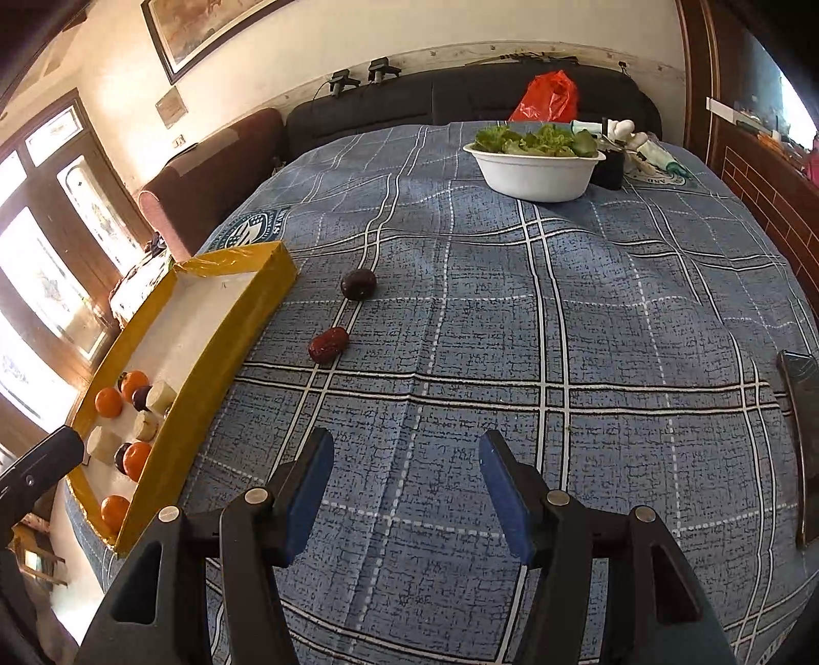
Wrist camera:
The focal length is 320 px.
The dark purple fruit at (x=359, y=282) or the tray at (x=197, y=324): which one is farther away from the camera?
tray
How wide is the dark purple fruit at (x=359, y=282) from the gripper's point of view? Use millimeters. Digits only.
28
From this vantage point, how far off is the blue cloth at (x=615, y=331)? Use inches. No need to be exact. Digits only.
7
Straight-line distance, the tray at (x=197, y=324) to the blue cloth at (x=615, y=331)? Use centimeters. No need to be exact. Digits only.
40
